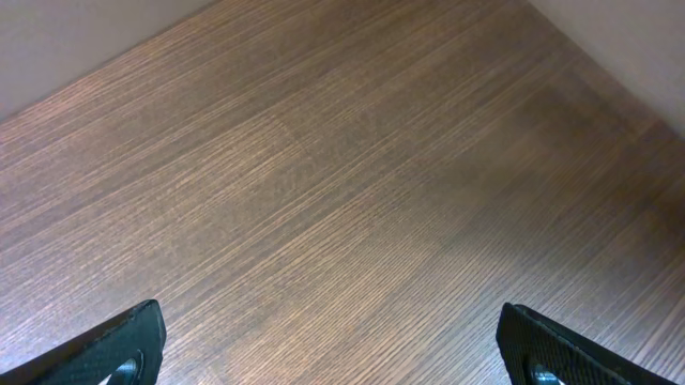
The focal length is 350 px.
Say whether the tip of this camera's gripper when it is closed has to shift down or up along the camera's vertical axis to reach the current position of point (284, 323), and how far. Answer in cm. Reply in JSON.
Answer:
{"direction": "down", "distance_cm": 7.2}

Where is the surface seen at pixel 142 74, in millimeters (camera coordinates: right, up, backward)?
(-192, 114, -336)

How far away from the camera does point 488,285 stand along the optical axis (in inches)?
11.87

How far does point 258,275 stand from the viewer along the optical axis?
290 millimetres

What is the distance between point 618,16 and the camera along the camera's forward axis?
352 millimetres

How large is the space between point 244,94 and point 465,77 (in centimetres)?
22.8

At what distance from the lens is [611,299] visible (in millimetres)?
305

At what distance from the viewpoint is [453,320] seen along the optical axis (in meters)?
0.291

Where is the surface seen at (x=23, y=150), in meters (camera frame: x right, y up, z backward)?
(-0.281, 0.036, -0.306)

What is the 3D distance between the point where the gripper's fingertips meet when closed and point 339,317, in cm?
20.2

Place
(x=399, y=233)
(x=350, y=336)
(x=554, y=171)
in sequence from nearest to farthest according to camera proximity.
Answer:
(x=350, y=336) → (x=399, y=233) → (x=554, y=171)

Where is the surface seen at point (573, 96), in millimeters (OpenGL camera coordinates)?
(249, 101, -367)

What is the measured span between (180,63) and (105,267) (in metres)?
0.202

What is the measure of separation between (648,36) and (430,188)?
0.884 feet

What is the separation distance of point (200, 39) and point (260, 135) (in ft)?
0.414

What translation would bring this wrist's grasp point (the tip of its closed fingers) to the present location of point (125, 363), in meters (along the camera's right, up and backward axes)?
(-0.048, -0.004, 0.018)

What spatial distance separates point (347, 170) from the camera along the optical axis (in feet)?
1.061

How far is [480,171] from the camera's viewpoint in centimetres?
33.3

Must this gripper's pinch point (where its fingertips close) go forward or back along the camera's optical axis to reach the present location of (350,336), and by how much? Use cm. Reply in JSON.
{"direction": "forward", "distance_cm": 18.6}

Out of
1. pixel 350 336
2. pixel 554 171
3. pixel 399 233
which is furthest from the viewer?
pixel 554 171

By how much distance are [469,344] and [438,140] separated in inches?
7.29

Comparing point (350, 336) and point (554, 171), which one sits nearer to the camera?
point (350, 336)

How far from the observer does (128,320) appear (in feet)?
0.256

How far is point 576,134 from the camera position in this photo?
35.3cm

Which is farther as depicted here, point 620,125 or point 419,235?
point 620,125

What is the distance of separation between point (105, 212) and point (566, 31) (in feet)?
1.671

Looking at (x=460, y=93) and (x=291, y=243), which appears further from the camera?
(x=460, y=93)
